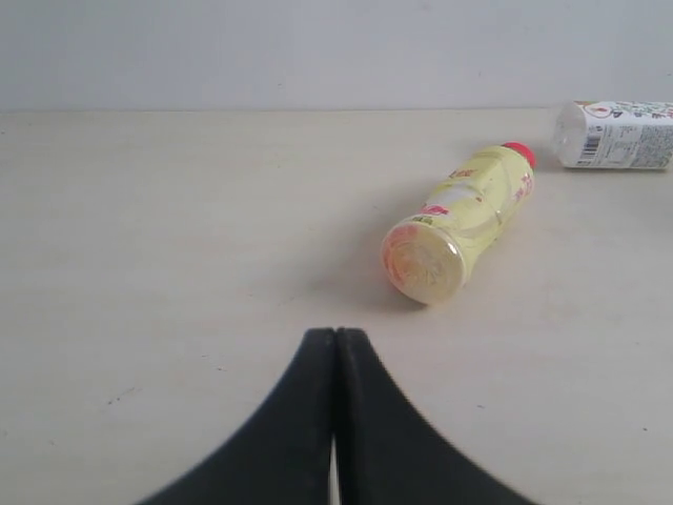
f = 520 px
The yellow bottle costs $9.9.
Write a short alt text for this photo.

Bottles lying on a pale tabletop

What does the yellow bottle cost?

$9.9

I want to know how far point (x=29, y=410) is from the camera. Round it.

Roughly 0.30 meters from the viewpoint.

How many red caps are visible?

One red cap

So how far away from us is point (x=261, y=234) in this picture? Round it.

It's about 0.44 meters away.

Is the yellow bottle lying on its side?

Yes, the yellow bottle is lying on its side.

